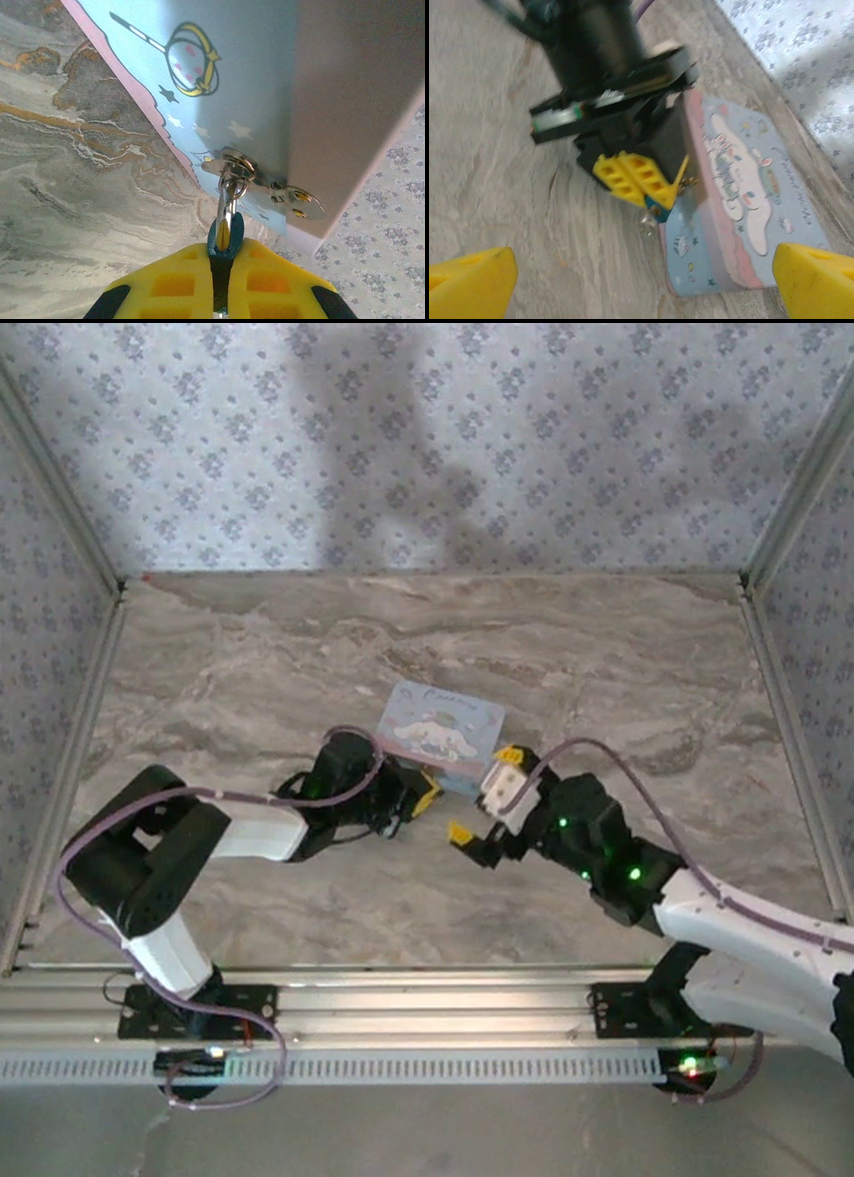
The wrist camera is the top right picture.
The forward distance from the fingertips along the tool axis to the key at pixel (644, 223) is 116 millimeters.
